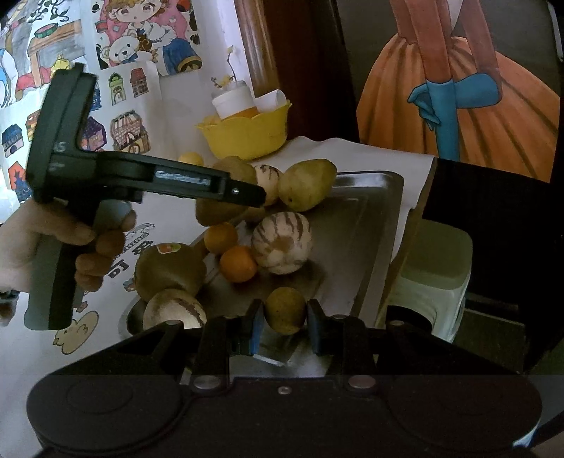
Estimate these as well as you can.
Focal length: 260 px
Input: Give the depth of the point at (x=483, y=129) relative to the camera. A rough figure will do.
Output: Looks like 0.48 meters.
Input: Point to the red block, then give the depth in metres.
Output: I don't see any red block in this image.
Input: How much distance lies between the point at (x=479, y=215) and the pale green container at (x=434, y=278), point to point? A rough figure will do.
Output: Around 0.30 meters, point to point.
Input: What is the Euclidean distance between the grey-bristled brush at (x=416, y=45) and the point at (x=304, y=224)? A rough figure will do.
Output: I can't spot any grey-bristled brush.
Input: How far from the camera would you say the tray at (x=360, y=226) is? A rough figure will do.
Output: I'd say 0.26 meters.
